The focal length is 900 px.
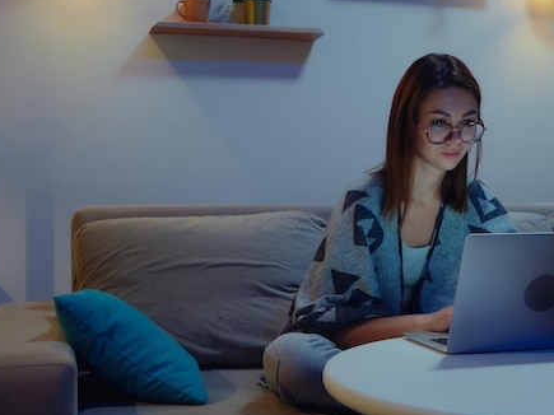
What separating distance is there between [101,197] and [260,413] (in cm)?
121

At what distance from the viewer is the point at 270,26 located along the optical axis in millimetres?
2753

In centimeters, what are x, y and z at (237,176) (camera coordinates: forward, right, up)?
(284, -12, 10)

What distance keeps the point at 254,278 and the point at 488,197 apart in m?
0.62

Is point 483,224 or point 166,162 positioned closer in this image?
point 483,224

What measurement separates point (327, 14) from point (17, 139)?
1046 millimetres

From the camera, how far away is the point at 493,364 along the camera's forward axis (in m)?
1.27

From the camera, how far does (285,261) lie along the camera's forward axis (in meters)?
2.29

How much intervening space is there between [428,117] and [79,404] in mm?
917

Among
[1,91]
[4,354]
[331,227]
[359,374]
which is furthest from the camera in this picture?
[1,91]

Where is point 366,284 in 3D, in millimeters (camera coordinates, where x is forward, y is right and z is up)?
(1812, 180, -156)

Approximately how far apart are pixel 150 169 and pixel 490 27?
126 centimetres

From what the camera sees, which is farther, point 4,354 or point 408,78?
point 408,78

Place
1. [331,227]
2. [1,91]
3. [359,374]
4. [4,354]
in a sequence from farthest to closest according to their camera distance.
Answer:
[1,91], [331,227], [4,354], [359,374]

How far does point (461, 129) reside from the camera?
1.82 m

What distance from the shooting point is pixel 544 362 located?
130cm

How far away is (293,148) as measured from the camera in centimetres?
289

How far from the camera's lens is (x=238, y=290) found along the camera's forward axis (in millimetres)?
2238

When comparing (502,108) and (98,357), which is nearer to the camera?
(98,357)

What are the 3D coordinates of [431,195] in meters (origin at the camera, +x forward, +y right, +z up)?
(1.95, 0.34, 0.03)

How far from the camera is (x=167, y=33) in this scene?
274cm

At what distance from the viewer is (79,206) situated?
2.71 m

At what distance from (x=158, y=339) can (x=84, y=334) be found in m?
0.16
